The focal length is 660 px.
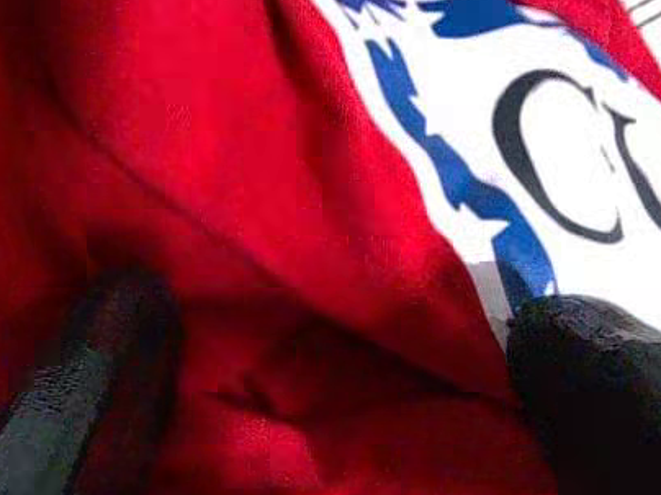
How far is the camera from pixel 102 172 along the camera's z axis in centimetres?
9.0

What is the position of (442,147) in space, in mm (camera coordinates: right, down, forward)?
(19, -17, 113)

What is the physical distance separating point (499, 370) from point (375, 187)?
33 mm

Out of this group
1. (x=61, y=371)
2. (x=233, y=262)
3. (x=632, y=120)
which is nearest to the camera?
(x=61, y=371)

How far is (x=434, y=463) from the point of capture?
0.094m

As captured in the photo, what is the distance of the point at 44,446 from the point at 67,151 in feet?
0.144

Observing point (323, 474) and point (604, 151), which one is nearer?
point (323, 474)

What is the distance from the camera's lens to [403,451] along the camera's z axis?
9.5 centimetres

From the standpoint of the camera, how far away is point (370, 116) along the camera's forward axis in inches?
4.23

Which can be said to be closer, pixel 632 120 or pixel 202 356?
pixel 202 356

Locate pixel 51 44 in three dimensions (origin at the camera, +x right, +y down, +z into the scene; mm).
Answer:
(-37, -27, 87)

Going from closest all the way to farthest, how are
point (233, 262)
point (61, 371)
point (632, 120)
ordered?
1. point (61, 371)
2. point (233, 262)
3. point (632, 120)

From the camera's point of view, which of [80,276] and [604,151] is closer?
[80,276]

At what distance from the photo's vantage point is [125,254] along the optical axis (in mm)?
93

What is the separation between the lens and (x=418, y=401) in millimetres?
101

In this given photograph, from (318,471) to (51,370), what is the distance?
0.040 metres

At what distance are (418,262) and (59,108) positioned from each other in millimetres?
55

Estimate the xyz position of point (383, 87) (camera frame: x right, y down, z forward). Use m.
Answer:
(0.009, -0.027, 0.114)

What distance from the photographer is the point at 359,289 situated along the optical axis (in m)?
0.098

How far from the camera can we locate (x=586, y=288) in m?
0.110

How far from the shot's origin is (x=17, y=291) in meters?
0.087

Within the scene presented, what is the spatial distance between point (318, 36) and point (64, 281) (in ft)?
0.177
